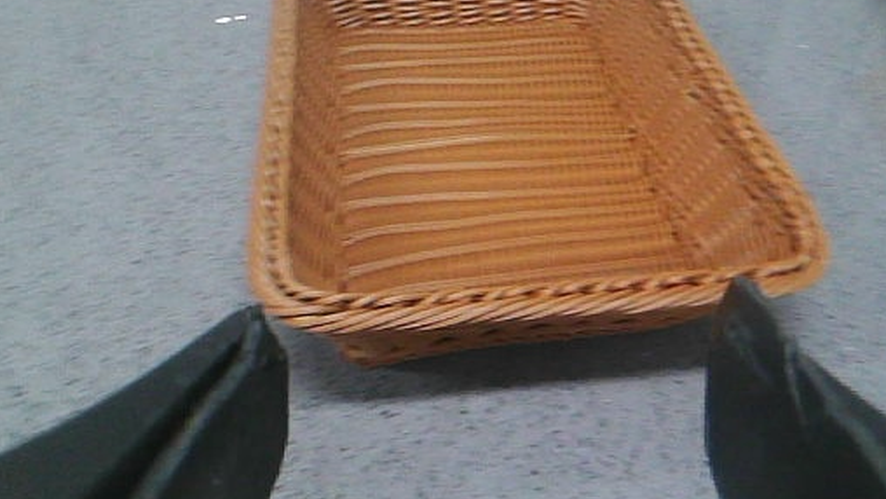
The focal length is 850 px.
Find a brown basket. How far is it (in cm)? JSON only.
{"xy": [513, 152], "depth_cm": 48.8}
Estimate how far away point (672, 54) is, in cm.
49.5
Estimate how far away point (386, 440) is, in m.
0.35
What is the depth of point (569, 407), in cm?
37.1
